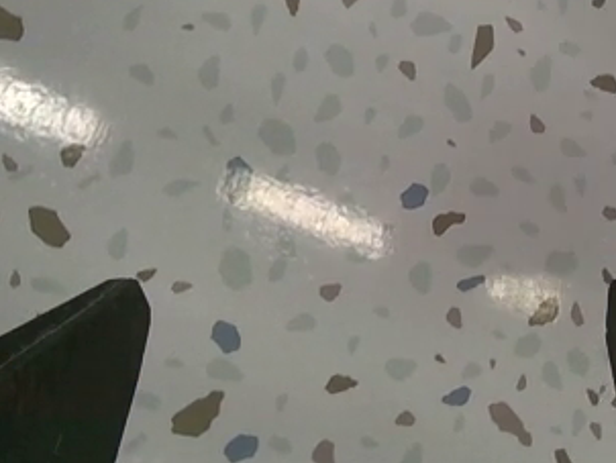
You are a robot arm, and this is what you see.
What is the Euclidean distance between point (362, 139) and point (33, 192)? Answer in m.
0.152 m

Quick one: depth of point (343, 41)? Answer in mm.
396 mm

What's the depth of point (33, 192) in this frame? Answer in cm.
36.4 cm

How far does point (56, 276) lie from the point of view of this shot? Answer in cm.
36.6 cm

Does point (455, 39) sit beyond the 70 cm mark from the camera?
no

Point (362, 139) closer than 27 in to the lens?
yes

